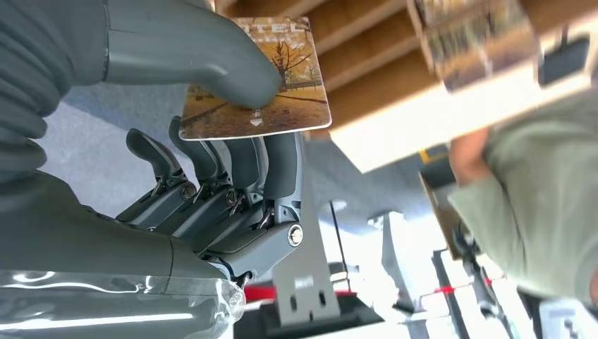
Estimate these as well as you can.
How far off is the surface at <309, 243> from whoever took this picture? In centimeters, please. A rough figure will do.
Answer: Looks like 106 cm.
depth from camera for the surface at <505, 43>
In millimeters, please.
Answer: Its depth is about 169 mm.
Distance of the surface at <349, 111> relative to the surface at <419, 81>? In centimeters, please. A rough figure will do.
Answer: Roughly 5 cm in a straight line.
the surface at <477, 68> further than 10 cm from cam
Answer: yep
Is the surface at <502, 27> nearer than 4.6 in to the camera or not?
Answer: nope
